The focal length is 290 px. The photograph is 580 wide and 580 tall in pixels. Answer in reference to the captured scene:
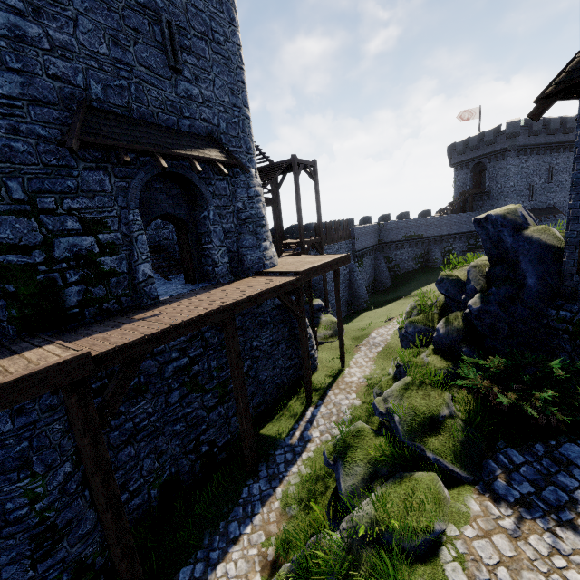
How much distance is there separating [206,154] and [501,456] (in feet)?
39.6

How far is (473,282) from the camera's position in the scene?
387 inches

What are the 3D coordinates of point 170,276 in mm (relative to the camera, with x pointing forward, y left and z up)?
(15094, 6203, 684)

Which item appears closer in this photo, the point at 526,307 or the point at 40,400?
the point at 40,400

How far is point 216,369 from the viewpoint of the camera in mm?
10883

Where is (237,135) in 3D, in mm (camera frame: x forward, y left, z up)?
(12422, 2232, 6619)

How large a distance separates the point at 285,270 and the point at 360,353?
8.11 m

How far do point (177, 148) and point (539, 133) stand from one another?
148 feet

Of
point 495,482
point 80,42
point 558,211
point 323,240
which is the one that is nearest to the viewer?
point 495,482

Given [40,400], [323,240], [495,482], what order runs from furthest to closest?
1. [323,240]
2. [40,400]
3. [495,482]

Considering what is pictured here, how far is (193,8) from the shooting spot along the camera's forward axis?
1041 centimetres

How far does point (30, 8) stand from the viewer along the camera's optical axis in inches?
267

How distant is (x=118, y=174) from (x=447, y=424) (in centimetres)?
1115

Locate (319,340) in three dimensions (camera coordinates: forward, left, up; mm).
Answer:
(20234, -2055, -3509)

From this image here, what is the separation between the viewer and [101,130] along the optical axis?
7.71 meters

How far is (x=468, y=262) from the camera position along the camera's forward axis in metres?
13.5

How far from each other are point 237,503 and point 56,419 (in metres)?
5.45

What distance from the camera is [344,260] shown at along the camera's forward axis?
15.1m

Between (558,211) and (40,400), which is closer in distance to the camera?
(40,400)

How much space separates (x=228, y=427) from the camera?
10.9m

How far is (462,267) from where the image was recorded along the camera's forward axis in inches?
466

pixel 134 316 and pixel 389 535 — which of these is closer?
pixel 389 535

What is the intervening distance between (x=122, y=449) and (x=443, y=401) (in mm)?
8705
